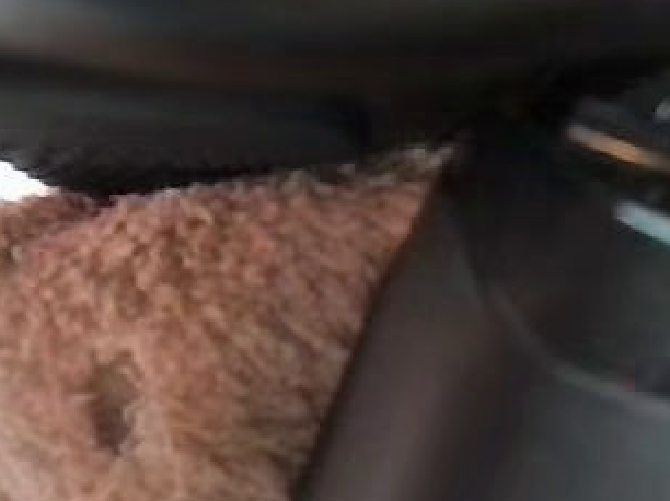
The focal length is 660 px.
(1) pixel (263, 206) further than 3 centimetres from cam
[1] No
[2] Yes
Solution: 2
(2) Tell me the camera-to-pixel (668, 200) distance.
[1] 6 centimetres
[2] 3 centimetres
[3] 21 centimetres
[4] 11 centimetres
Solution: 1
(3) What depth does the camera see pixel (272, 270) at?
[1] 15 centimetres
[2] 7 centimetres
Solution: 2
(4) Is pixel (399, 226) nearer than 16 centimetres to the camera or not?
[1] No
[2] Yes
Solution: 2
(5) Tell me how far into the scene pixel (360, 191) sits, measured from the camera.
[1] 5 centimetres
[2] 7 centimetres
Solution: 2
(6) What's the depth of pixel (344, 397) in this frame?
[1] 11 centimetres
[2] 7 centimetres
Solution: 2
